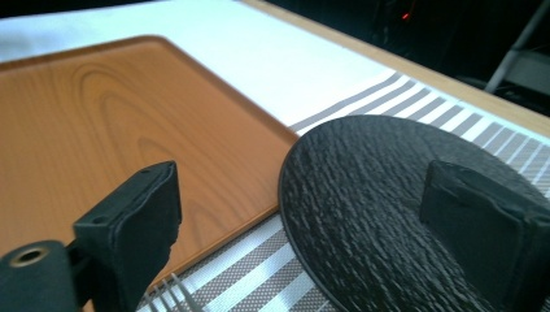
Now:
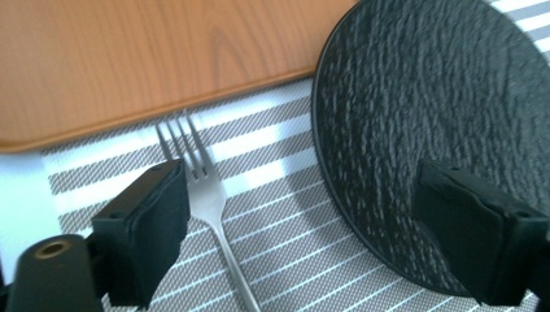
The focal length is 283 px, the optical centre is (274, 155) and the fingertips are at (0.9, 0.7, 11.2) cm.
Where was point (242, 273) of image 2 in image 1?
out of view
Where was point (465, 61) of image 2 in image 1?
[396, 155]
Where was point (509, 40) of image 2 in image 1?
[417, 132]
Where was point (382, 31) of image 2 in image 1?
[320, 157]
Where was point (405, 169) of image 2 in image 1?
[398, 257]
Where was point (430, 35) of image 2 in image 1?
[359, 148]
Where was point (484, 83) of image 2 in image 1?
[421, 165]
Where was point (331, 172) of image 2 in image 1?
[326, 282]
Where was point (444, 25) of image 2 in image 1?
[365, 138]
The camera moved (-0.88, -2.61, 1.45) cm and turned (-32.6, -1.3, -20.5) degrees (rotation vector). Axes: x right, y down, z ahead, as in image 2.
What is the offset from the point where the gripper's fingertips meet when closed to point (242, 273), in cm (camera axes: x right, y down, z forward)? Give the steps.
In image 1: out of view, so can't triangulate
Depth by eye ~ 16.1 cm
Right of the camera = (x - centre x) * depth / focal length = (242 - 274) * 16.1 / 283 = -1.8 cm
Down from the camera = (y - centre y) * depth / focal length = (273 - 155) * 16.1 / 283 = 6.7 cm
From the fingertips = (right, down, depth) - fingertips = (-1.8, 6.7, 16.1) - (0.9, 0.7, 11.2) = (-2.7, 6.0, 4.9) cm
Between the fingers? no
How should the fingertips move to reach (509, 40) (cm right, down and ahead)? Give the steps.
In image 1: (417, 132)
Lens distortion: small
Corrected for the turn = (417, 132) rotated by (32.6, 1.3, 20.5) degrees = (483, 15)
Shift in x = 483 - 509 = -26 px
Pixels from centre = 483 - 274 = 209 px
Depth = (focal length * move right - pixels from centre * move ahead) / shift = (283 * (-0.88) - 209 * 1.45) / (-26) = (-249.04 - 303.05) / (-26) = -552.09 / (-26) = 21.2 cm
Right of the camera ~ 17.8 cm
Down from the camera ~ -8.7 cm
From the fingertips = (right, down, depth) - fingertips = (17.8, -8.7, 21.2) - (0.9, 0.7, 11.2) = (16.9, -9.4, 10.0) cm
Between the fingers? no
